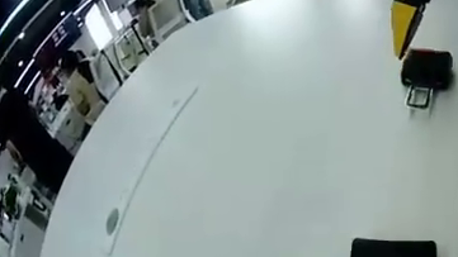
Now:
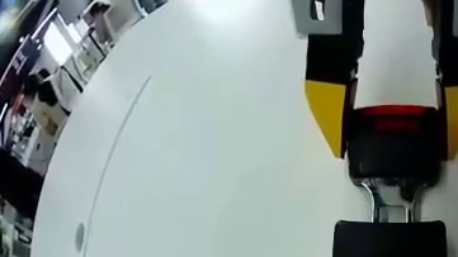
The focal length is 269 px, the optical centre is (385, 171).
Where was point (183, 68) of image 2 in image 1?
[230, 85]
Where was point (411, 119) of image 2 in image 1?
moved
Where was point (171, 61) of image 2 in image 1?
[218, 75]
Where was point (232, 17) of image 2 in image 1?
[279, 43]
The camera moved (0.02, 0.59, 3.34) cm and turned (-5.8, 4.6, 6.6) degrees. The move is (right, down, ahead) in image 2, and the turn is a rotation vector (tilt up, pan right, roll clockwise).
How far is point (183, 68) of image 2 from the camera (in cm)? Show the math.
Match in image 1: (230, 85)
Lens distortion: too large to triangulate
Depth by eye ≈ 23.5 cm
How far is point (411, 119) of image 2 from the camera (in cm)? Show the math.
Match in image 1: it moved, so can't triangulate
Depth by eye ≈ 14.2 cm
